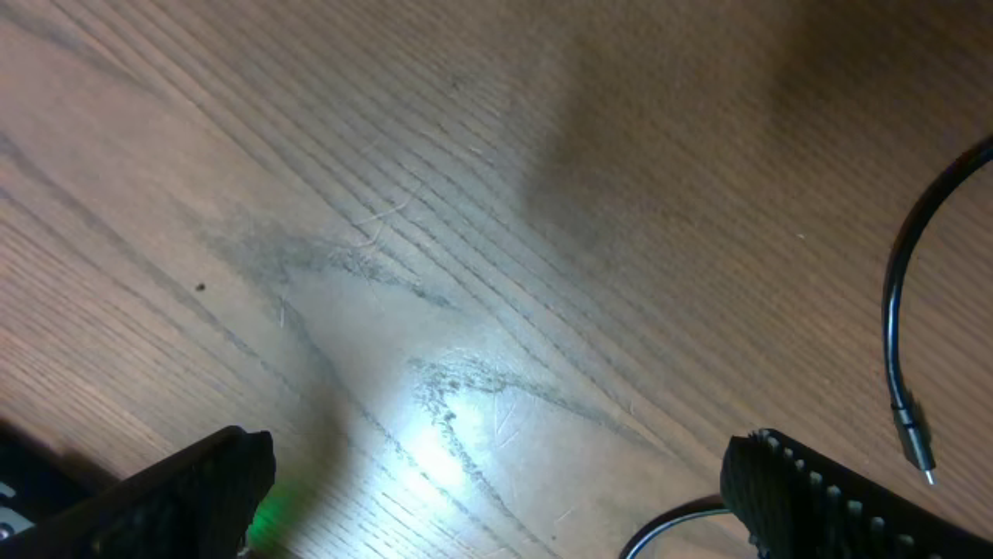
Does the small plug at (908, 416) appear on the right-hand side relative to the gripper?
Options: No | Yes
Yes

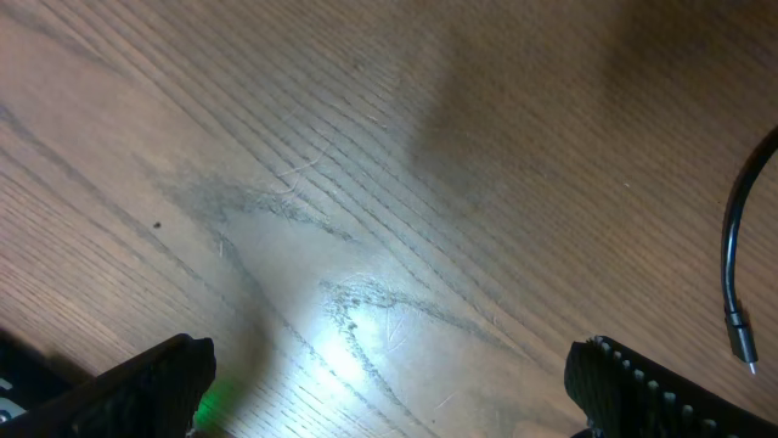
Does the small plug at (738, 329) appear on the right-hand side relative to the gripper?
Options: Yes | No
Yes

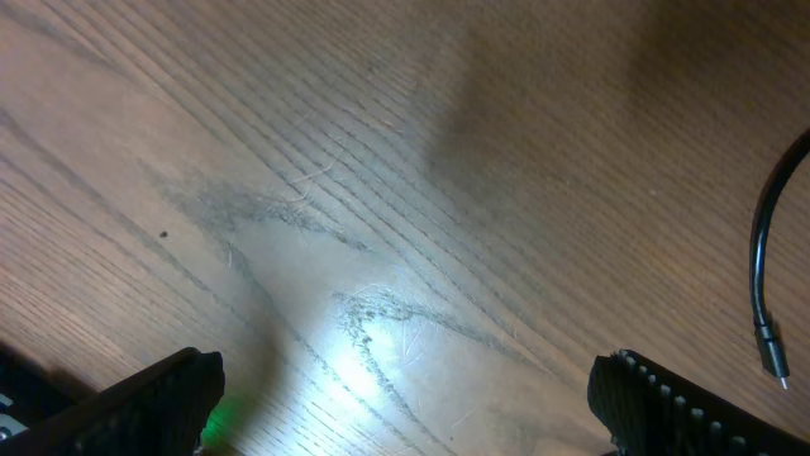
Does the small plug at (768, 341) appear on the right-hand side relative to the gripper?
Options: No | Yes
Yes

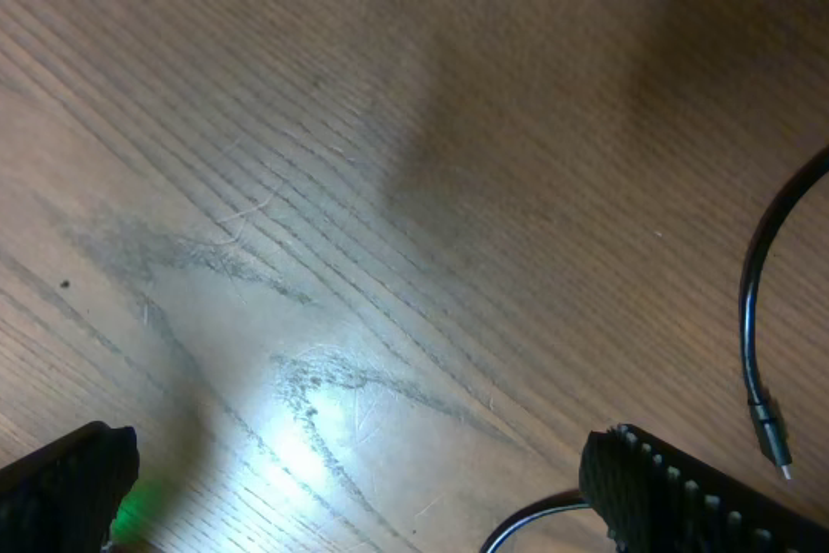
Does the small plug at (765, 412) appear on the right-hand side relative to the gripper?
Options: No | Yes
Yes

